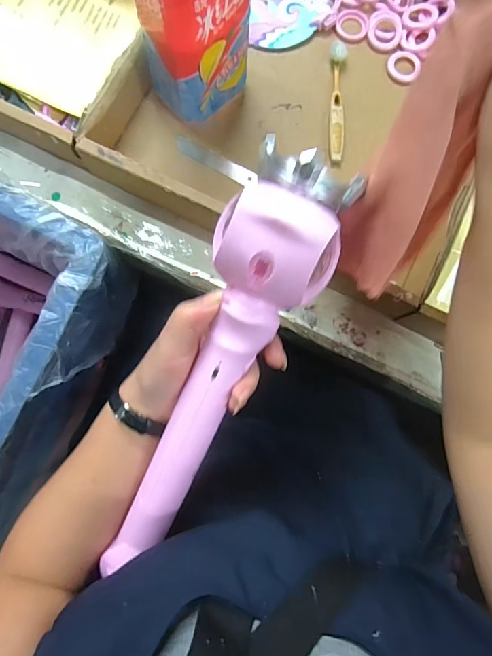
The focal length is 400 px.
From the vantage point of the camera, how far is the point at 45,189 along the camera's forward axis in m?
0.412

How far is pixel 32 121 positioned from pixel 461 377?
426mm

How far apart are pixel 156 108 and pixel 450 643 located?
19.85 inches

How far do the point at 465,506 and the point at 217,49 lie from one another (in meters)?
0.415

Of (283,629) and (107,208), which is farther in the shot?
(107,208)

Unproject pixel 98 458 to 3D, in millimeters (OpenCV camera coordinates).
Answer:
(-118, 104, 317)

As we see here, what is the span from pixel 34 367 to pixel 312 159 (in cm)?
29.7

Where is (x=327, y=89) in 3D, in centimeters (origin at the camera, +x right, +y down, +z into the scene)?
(8.9, -25.9, 43.1)

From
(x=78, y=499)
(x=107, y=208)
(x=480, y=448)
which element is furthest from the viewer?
(x=107, y=208)

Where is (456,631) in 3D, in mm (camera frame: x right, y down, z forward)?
(116, 168, 220)

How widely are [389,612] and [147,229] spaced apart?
1.223ft

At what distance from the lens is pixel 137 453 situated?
318 mm

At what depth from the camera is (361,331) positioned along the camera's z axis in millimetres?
405

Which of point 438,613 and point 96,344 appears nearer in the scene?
point 438,613

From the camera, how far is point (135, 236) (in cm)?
40.8

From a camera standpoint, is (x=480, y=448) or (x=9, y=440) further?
(x=9, y=440)

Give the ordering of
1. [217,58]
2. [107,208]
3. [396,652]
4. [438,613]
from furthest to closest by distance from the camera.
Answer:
1. [107,208]
2. [217,58]
3. [438,613]
4. [396,652]

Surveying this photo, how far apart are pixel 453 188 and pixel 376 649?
0.994 feet

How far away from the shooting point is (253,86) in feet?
1.427

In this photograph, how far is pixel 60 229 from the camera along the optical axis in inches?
14.98

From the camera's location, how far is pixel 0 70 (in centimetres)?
38.0

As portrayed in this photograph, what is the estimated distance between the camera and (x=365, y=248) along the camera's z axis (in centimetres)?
30.4

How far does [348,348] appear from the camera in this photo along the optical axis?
400mm
